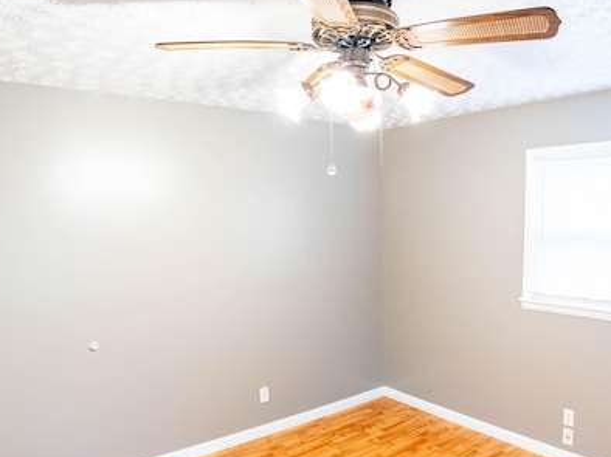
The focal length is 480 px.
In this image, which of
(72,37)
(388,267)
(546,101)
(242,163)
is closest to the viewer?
(72,37)

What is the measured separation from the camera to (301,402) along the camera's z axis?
3.86 m

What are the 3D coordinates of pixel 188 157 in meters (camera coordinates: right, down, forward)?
(-0.76, -0.46, 3.41)

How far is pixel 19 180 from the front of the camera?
2.95 meters

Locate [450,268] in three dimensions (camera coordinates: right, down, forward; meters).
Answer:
(1.17, 0.33, 3.72)

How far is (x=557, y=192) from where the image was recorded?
9.95 feet

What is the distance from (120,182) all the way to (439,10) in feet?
7.25

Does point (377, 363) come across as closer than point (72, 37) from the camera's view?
No

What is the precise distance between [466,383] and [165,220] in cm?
254

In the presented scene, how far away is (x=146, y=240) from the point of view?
327 cm

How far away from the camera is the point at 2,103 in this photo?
2.92m

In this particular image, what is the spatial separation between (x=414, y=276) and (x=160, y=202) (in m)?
2.09

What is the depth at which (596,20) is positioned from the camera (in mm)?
1792

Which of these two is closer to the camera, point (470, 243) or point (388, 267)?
point (470, 243)

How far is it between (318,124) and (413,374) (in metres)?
2.28

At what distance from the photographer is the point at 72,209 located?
121 inches

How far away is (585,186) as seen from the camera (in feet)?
9.44

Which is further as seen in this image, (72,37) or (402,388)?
(402,388)

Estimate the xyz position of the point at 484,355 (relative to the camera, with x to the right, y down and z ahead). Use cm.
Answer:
(138, 98, 345)

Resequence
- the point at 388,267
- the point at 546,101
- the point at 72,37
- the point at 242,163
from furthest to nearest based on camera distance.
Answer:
the point at 388,267 > the point at 242,163 > the point at 546,101 > the point at 72,37

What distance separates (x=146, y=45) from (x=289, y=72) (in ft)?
2.25

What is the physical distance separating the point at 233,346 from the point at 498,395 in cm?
202

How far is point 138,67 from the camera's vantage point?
2.63 metres
